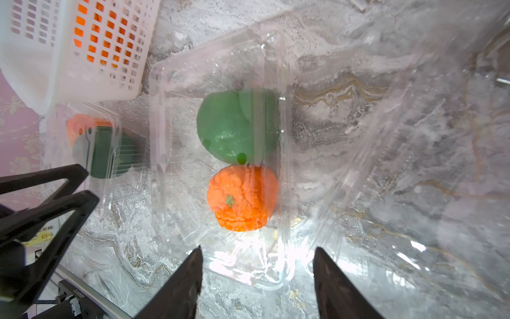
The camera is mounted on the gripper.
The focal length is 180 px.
In the end effector's own frame, reaching the green fruit @ column 238, row 117 takes a move of 1.4 centimetres left, 5.1 centimetres up and 7.4 centimetres forward.
To aim the arm at the white basket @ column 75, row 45, jog it 18.5 centimetres left and 10.0 centimetres up.
The lumpy bright orange fruit @ column 243, row 187 lies ahead of the gripper tips, along the gripper axis, by 5.7 centimetres.
The TCP must translate sideways to align with the lumpy bright orange fruit @ column 243, row 187, by 1.0 centimetres left.
The remaining forward travel before the fingers are even with the white basket is 14.5 centimetres.
